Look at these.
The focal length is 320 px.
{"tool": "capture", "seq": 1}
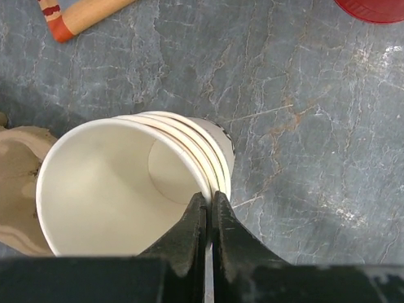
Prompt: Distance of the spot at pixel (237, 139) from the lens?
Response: 29.6 centimeters

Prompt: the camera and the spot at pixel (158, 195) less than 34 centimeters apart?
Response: yes

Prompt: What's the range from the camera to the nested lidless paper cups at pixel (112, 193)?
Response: 18.8 centimeters

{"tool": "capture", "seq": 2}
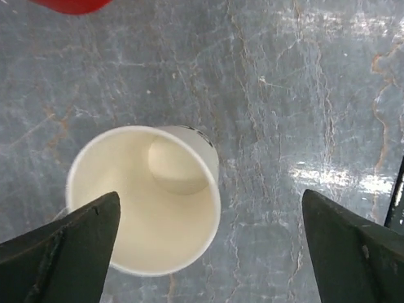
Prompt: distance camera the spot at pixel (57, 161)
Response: 30.5 centimeters

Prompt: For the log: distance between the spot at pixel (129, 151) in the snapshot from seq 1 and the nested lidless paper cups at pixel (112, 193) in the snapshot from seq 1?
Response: 2.7 centimeters

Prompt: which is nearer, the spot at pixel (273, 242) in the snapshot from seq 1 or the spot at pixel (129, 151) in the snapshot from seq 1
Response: the spot at pixel (129, 151) in the snapshot from seq 1

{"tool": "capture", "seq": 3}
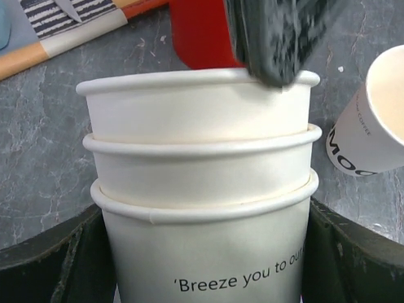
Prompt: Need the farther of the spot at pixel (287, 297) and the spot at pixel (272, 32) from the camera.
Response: the spot at pixel (287, 297)

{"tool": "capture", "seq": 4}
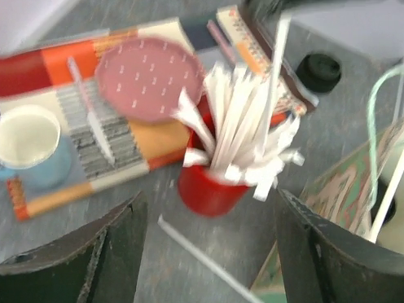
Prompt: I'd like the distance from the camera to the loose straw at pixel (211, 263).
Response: 48.5 centimeters

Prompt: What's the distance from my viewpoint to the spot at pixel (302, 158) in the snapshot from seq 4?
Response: 59.4 centimeters

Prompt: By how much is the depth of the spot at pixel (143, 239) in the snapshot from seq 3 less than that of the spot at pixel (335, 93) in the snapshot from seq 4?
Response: 59.2 centimeters

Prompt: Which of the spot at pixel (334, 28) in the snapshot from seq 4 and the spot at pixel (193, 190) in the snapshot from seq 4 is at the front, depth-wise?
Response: the spot at pixel (193, 190) in the snapshot from seq 4

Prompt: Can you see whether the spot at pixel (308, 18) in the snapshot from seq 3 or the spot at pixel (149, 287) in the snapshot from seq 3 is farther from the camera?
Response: the spot at pixel (149, 287) in the snapshot from seq 3

